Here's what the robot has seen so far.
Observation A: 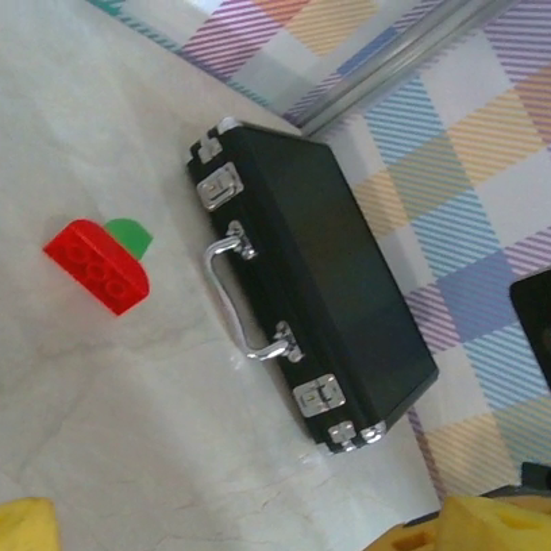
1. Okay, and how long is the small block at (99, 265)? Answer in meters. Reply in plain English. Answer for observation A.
Roughly 0.063 metres at its longest.
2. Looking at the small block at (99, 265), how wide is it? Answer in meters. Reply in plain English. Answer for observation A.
0.035 metres, roughly.
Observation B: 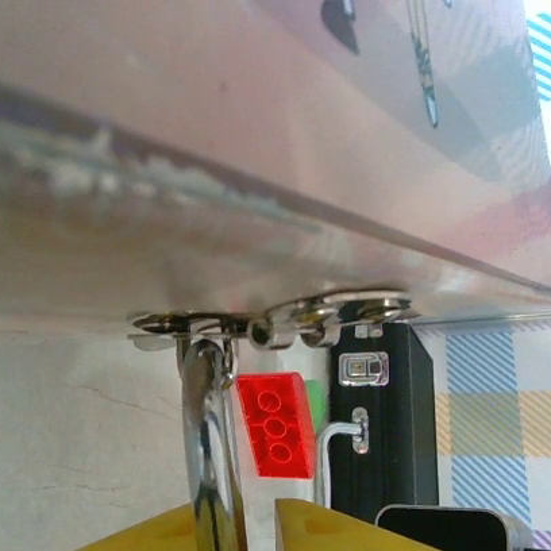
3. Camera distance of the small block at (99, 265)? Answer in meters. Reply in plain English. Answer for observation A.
That's 0.326 metres.
